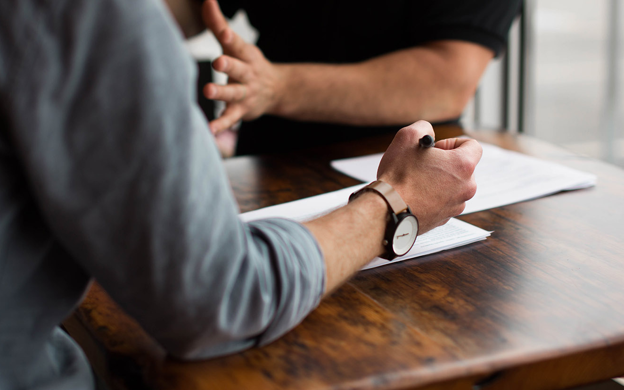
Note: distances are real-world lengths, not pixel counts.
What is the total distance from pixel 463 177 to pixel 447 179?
0.07ft

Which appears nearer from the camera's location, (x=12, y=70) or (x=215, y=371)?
(x=12, y=70)

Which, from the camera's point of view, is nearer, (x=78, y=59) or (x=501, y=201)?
(x=78, y=59)

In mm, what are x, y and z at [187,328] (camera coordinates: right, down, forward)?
(-113, 121, 585)

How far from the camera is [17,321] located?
0.58 metres

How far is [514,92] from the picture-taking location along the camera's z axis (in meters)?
2.24

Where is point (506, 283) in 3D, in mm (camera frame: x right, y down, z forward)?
(237, 107, 790)

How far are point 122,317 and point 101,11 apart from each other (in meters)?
0.38

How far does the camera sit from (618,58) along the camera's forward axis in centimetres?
221

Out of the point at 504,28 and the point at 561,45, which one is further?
the point at 561,45

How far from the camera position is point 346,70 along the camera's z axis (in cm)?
139

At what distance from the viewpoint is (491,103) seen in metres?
2.35

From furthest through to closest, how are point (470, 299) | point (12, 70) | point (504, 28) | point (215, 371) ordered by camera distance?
point (504, 28), point (470, 299), point (215, 371), point (12, 70)

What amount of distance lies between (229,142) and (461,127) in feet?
5.94

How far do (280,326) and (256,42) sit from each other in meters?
1.20

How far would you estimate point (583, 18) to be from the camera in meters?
6.37

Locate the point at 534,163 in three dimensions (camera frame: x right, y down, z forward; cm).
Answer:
(41, -6, 121)

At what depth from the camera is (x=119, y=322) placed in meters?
0.72

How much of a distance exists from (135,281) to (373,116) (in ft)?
3.10

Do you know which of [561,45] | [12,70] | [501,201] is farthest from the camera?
[561,45]

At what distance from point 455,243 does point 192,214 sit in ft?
1.52

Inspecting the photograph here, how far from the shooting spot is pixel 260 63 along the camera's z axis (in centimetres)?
126

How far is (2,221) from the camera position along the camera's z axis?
532mm
